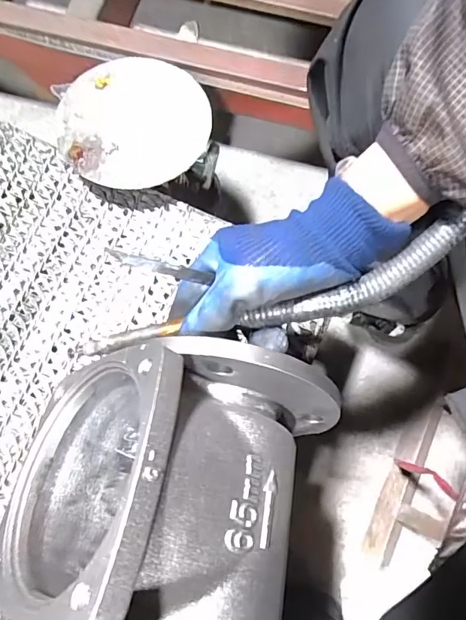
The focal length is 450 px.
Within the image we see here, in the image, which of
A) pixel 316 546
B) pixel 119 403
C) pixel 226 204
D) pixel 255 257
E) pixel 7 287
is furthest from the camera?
pixel 226 204

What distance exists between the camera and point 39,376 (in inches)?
18.02

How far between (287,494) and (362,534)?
0.38 meters

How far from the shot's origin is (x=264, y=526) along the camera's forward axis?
27.2 cm

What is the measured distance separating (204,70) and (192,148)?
0.851 ft

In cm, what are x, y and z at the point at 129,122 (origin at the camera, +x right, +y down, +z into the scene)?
(-11.3, -20.5, 48.7)

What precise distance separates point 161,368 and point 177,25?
78.6cm

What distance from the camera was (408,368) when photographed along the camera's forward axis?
647mm

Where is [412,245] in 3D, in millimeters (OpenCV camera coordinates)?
(116, -42, 289)

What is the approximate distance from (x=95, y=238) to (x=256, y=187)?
336 millimetres

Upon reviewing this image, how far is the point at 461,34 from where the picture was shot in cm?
23.6

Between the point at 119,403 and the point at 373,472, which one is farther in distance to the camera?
the point at 373,472

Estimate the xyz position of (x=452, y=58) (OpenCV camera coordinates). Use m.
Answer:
(0.118, -0.136, 0.241)

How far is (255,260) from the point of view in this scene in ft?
0.90

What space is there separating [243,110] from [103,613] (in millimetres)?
627

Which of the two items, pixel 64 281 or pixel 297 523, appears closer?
pixel 64 281

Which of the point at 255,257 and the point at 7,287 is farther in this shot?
the point at 7,287

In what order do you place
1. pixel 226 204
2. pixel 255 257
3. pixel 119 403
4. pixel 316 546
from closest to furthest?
pixel 255 257 < pixel 119 403 < pixel 316 546 < pixel 226 204

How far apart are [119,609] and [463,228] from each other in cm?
28.1

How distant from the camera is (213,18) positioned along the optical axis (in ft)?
2.58

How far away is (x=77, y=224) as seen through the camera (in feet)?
1.66

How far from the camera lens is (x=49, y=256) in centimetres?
49.6

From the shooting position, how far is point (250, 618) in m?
0.25
